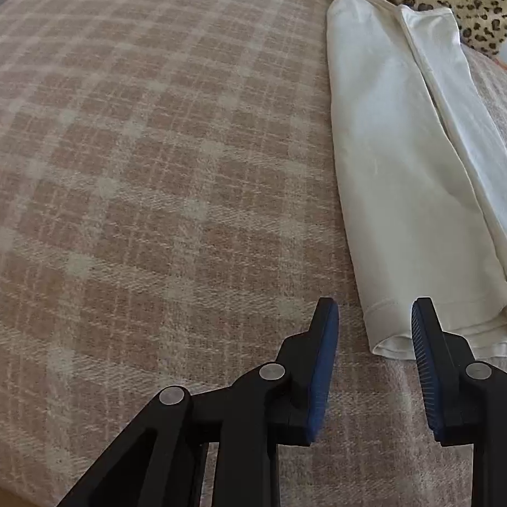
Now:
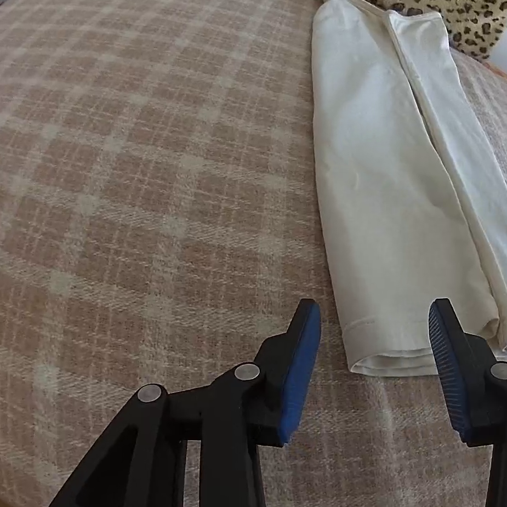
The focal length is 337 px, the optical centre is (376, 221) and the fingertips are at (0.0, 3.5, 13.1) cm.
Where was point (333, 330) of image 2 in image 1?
[354, 313]
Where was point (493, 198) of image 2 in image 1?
[505, 189]
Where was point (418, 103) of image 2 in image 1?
[432, 96]
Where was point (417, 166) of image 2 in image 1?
[432, 156]
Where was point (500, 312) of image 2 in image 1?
out of view
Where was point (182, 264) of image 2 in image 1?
[204, 246]
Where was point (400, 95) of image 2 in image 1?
[414, 87]
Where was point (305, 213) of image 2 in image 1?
[325, 198]
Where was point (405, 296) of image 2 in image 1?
[423, 279]
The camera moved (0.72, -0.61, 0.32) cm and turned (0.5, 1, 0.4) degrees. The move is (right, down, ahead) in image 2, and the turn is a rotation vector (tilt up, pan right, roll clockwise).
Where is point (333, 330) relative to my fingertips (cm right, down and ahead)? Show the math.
Match in image 1: (354, 313)
Lens distortion: small
With the camera's turn undone = (354, 313) rotated by (-0.5, -1, -0.4) degrees = (349, 316)
Shift in x = 349 - 333 = 16 px
Pixels from centre = 349 - 376 = -27 px
Depth = (focal length * move right - pixels from centre * move ahead) / shift = (337 * 0.72 - (-27) * 0.32) / 16 = (242.64 - (-8.64)) / 16 = 251.28 / 16 = 15.7 cm
Right of the camera ~ -2.1 cm
Down from the camera ~ 5.3 cm
From the fingertips = (right, down, depth) - fingertips = (-2.1, 5.3, 15.7) - (0.0, 3.5, 13.1) = (-2.1, 1.8, 2.6) cm
Is that point where the fingertips would close? no
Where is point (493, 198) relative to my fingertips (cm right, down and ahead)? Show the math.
Match in image 1: (505, 189)
Lens distortion: small
With the camera's turn undone = (505, 189) rotated by (-0.5, -1, -0.4) degrees = (498, 191)
Shift in y = 191 - 198 = -7 px, too small to triangulate
Depth by eye ~ 27.0 cm
Right of the camera ~ 9.8 cm
Down from the camera ~ -1.9 cm
From the fingertips = (right, down, depth) - fingertips = (9.8, -1.9, 27.0) - (0.0, 3.5, 13.1) = (9.8, -5.4, 13.9) cm
Is that point where the fingertips would close? no
